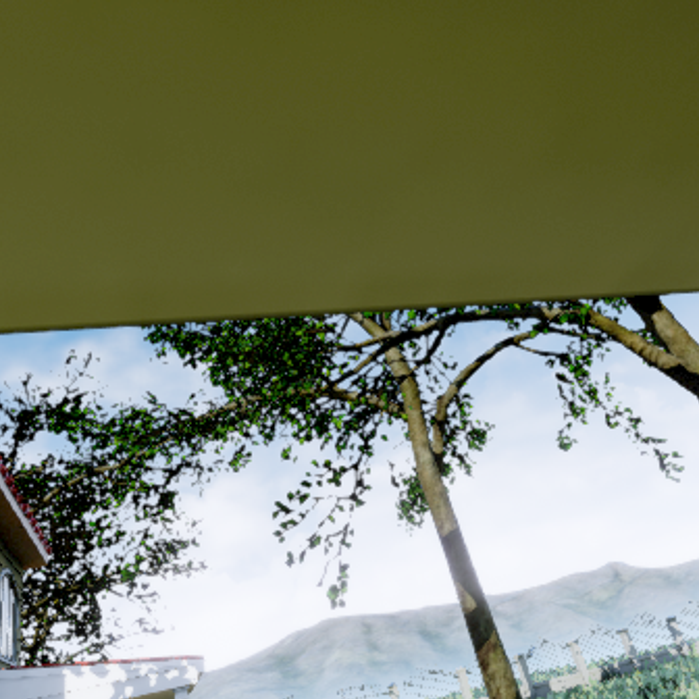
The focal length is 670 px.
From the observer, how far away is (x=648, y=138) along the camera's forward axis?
844 millimetres

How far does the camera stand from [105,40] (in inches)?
22.1

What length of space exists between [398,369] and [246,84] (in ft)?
92.3

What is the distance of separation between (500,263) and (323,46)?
527mm

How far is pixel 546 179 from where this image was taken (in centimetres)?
88

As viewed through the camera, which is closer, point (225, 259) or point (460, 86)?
point (460, 86)

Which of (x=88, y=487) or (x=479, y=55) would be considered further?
(x=88, y=487)

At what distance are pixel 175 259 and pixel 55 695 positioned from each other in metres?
9.65

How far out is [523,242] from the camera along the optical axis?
1.01 meters

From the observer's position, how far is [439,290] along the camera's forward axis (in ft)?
3.55

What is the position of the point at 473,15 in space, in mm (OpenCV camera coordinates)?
(119, -323, 619)

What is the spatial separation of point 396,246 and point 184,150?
0.35 metres

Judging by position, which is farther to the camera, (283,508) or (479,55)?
(283,508)

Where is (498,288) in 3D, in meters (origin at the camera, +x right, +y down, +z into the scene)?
(0.25, -0.11, 1.12)

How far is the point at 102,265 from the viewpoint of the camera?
84 cm

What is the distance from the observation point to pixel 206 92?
2.08ft

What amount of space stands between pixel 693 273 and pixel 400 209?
26.6 inches

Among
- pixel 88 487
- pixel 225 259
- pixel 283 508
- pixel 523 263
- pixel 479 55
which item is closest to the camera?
pixel 479 55

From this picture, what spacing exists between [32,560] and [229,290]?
15.6 m

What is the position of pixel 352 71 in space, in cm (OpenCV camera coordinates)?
(0, -28, 65)

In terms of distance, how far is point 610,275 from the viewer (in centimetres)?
117

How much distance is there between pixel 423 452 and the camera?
26953mm

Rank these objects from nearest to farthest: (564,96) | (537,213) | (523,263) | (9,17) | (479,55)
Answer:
(9,17), (479,55), (564,96), (537,213), (523,263)
